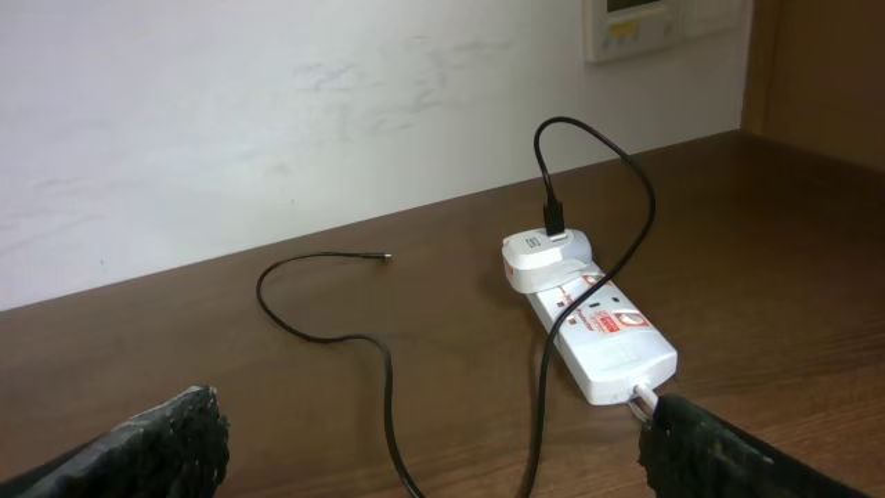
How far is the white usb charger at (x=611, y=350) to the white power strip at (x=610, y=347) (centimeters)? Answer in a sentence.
The straight-line distance between the white usb charger at (x=611, y=350) and the white power strip at (x=610, y=347) is 0.3 cm.
